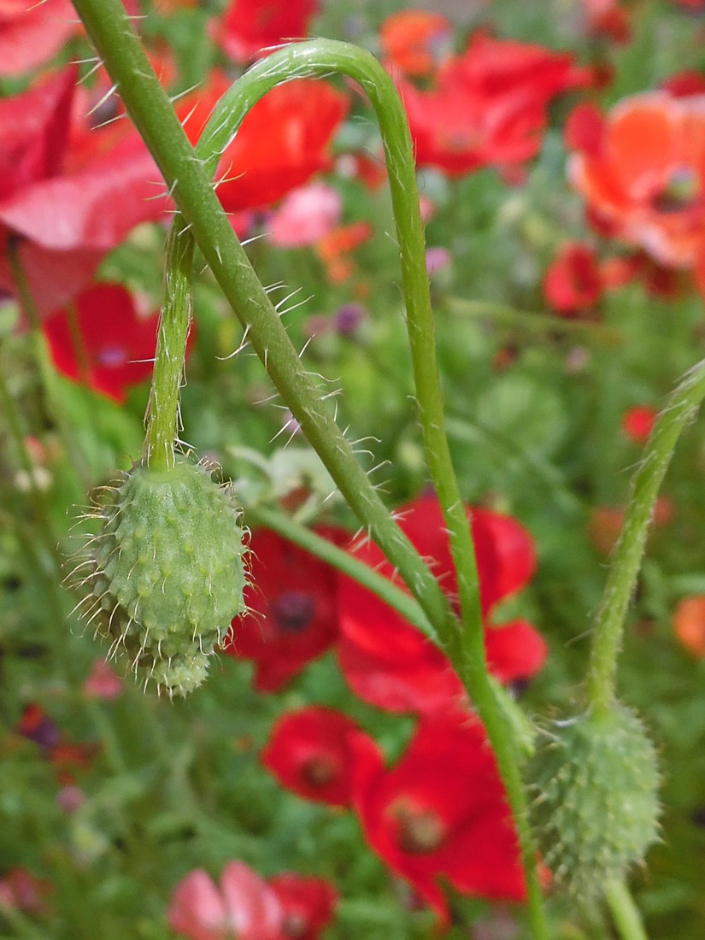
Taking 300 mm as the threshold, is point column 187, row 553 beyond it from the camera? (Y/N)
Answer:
N
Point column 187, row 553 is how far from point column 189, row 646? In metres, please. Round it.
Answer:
0.01 m
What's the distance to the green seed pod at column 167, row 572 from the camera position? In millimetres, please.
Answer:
128 mm
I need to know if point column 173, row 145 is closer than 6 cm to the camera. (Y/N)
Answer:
N
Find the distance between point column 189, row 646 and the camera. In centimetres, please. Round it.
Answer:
13 cm
